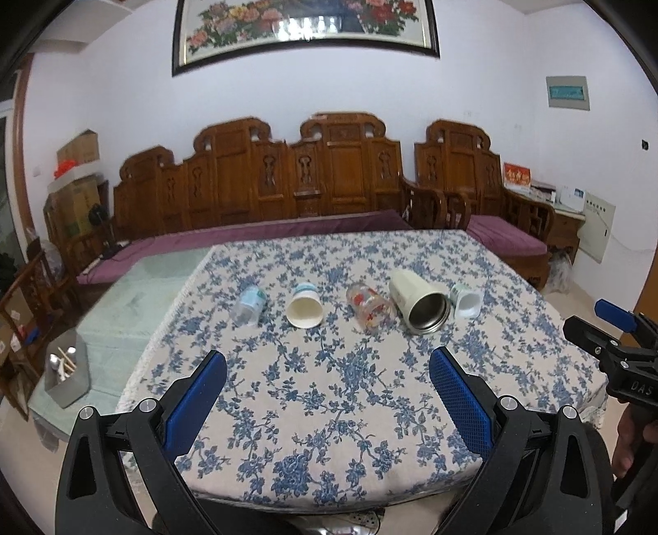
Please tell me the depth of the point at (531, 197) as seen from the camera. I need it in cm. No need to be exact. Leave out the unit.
123
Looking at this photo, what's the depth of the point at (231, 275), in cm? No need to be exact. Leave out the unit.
69
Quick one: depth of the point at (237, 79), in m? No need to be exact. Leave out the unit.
1.16
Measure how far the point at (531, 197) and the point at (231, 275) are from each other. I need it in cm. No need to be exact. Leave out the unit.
181
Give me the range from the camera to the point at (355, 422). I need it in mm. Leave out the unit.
311
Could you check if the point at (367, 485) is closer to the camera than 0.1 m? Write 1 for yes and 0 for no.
0
